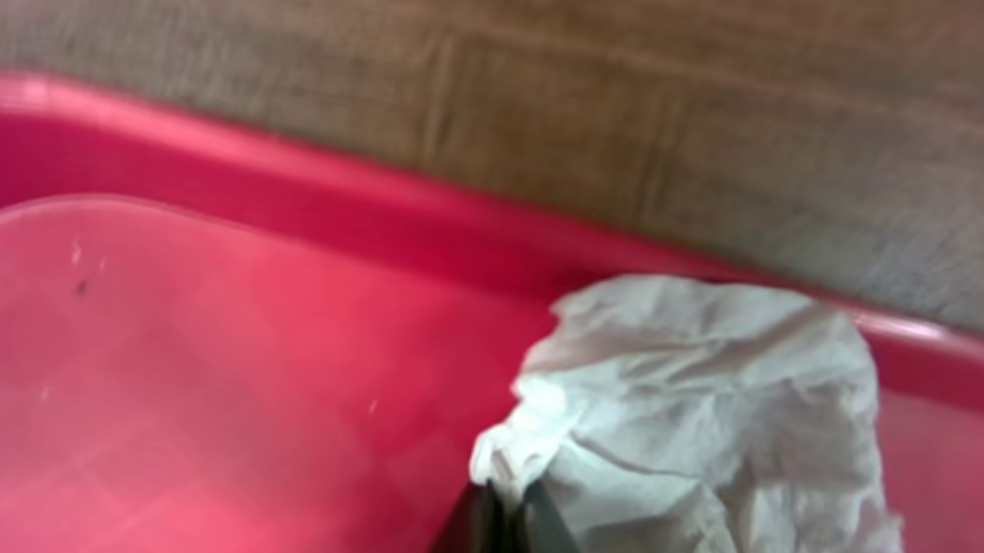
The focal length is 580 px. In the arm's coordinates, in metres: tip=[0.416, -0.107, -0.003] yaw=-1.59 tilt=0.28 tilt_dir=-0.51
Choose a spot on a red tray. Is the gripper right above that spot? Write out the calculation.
Red tray: pixel (242, 326)
Spot straight below the gripper: (500, 493)
Error right in the image ≈ -0.040 m
Error up in the image ≈ 0.031 m
Image right, in the arm's axes = (cos(yaw), sin(yaw)) = (cos(-1.59), sin(-1.59)) = (-0.019, -1.000)
Image up, in the arm's axes = (-sin(yaw), cos(yaw)) = (1.000, -0.019)
Move = error right * image right + error up * image up = -0.040 * (-0.019, -1.000) + 0.031 * (1.000, -0.019) = (0.032, 0.039) m
New position = tip + move = (0.416, -0.107) + (0.032, 0.039) = (0.448, -0.068) m
Length of the move = sqrt(0.032^2 + 0.039^2) = 0.050 m
Lined up (within 0.02 m)? 0.050 >= 0.02, so no
